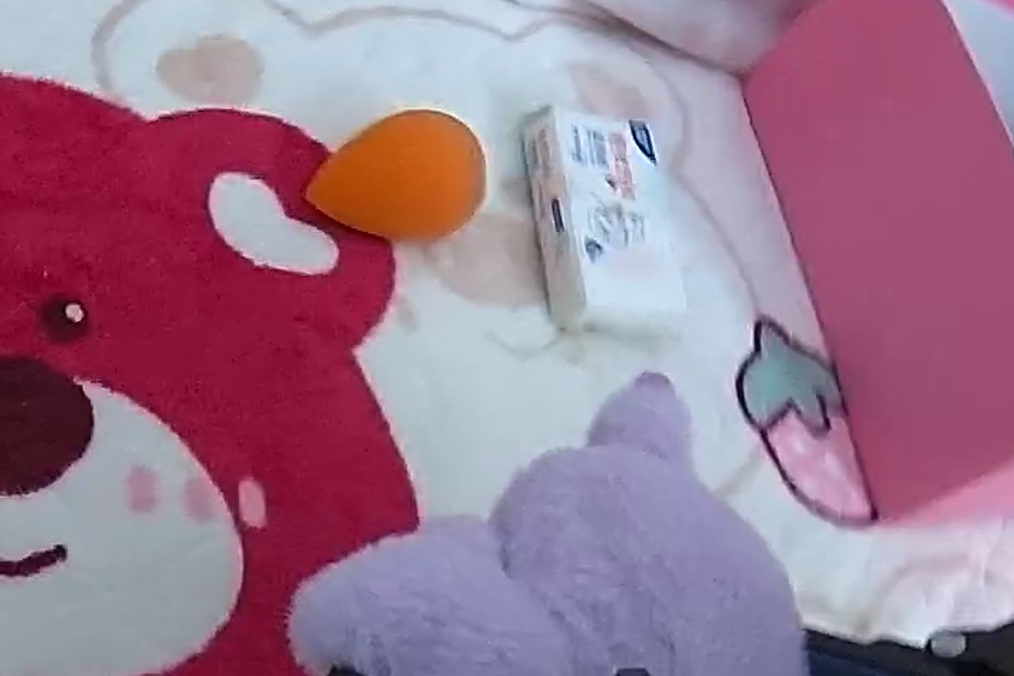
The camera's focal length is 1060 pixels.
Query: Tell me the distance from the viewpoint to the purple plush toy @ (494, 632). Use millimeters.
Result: 154 millimeters.
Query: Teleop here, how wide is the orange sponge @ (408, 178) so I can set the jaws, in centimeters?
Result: 4.5 centimeters.
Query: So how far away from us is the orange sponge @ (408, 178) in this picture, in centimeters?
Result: 30.4 centimeters.
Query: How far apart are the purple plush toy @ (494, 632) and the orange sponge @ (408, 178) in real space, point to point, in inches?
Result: 7.3 inches.
